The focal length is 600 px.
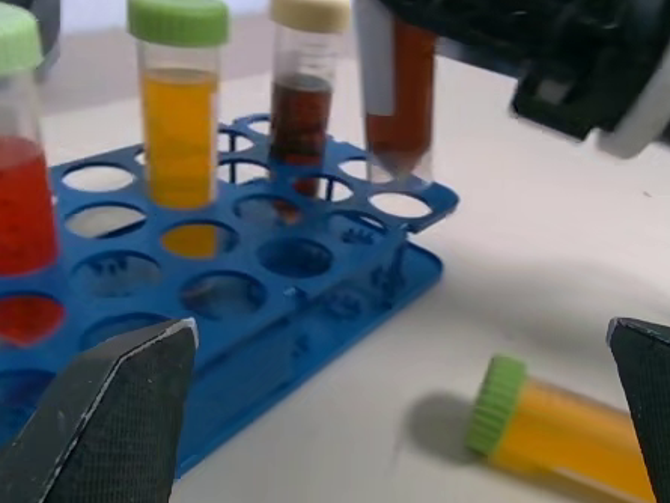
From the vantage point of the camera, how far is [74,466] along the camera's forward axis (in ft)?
0.199

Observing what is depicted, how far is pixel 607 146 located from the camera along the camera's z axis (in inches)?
7.65

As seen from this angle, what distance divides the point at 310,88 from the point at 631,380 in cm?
21.0

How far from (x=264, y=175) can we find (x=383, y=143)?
0.220 feet

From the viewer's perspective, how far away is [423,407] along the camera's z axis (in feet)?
0.724

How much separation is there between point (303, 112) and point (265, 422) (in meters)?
0.143

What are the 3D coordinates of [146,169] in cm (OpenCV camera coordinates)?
(-7.5, -3.3, 24.2)

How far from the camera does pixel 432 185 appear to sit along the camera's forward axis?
0.944ft

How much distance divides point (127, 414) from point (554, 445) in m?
0.158

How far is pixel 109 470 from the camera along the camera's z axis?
2.63 inches

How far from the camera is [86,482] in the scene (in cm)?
6.2

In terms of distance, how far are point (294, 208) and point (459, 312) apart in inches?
3.57

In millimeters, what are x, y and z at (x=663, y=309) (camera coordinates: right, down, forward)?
(165, 29, 293)

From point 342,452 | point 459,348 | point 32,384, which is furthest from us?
point 459,348

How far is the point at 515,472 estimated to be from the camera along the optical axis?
0.649ft

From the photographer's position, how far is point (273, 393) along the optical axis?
0.700ft

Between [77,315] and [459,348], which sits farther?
[459,348]

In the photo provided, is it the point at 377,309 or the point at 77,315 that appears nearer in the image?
the point at 77,315

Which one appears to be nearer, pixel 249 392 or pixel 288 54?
pixel 249 392

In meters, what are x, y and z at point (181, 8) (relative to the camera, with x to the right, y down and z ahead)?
(-0.051, -0.081, 0.205)

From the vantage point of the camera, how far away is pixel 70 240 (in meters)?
0.212

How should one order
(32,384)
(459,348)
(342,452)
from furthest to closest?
(459,348) → (342,452) → (32,384)

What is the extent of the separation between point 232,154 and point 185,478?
0.518ft
